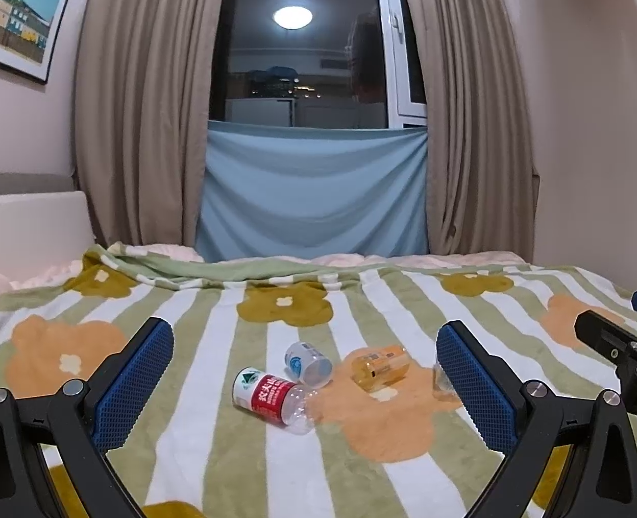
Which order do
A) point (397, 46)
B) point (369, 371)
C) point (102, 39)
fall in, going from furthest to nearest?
point (397, 46) > point (102, 39) > point (369, 371)

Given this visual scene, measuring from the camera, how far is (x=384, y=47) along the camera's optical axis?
130.9 cm

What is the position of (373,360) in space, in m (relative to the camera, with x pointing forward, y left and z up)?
(0.490, -0.090, -0.166)

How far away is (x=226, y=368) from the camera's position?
0.532m

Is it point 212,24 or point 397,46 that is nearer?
point 212,24

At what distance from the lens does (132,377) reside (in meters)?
0.076

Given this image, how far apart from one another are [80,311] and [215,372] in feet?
1.165

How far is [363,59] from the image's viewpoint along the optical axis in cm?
136.9

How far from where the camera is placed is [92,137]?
38.40 inches

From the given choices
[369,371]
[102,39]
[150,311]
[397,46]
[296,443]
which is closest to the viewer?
[296,443]

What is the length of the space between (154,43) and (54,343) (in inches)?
45.36

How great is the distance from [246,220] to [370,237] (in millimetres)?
585

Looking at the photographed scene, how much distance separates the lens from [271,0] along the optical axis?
1244 millimetres

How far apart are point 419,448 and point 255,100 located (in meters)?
1.507

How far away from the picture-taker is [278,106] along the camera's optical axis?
1.391 metres

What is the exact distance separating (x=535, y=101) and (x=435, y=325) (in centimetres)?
129.8

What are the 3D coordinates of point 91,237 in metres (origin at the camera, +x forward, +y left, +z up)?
(1.037, 0.919, 0.067)

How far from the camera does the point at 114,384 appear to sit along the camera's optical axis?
2.69 inches

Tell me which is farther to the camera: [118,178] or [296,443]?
[118,178]

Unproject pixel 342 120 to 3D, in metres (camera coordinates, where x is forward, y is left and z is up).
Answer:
(1.435, -0.121, 0.672)

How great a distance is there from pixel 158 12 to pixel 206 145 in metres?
0.664

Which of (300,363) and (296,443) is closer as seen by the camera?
(296,443)

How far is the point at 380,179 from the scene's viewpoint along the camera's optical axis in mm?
1430
